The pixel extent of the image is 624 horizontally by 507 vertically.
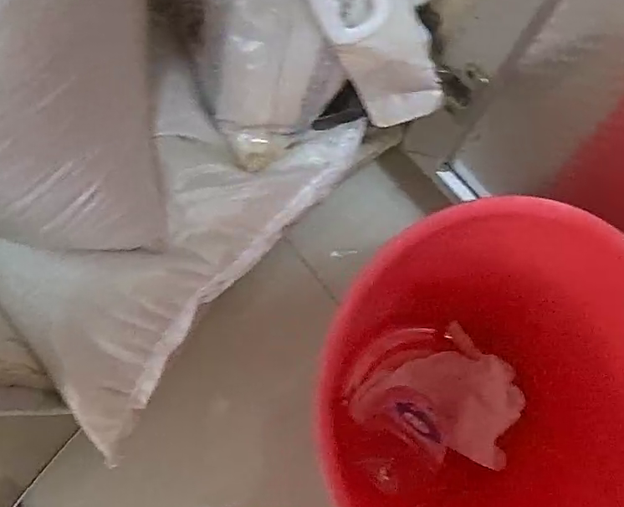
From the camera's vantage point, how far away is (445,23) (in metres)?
0.316

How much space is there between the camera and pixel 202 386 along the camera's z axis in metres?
0.403

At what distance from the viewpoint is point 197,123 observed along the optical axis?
1.187ft

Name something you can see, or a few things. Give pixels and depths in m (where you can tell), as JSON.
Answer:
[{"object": "clear juice bottle", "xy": [395, 419]}, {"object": "red bin", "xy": [570, 313], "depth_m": 0.306}, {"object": "crumpled tissue", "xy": [475, 398], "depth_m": 0.382}]

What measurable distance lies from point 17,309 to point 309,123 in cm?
24.0

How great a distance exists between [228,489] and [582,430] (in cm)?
27.7

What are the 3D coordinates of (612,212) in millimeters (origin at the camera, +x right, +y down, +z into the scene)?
(197, -36, 302)

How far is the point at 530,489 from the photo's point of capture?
315mm

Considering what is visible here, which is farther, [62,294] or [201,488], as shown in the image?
[201,488]

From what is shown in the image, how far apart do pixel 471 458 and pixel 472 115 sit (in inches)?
10.63

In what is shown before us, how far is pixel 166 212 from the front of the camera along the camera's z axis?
34.2cm

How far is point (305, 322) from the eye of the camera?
0.422 meters

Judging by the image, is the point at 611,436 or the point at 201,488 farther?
the point at 201,488

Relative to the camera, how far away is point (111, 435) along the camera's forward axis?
1.106 feet

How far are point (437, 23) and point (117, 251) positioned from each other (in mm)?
258

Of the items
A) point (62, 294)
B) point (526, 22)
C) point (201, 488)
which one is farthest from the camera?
point (201, 488)

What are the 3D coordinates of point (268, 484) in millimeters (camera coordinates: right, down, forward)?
(-39, 180, 377)

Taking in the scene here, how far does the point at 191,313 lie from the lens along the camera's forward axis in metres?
0.355
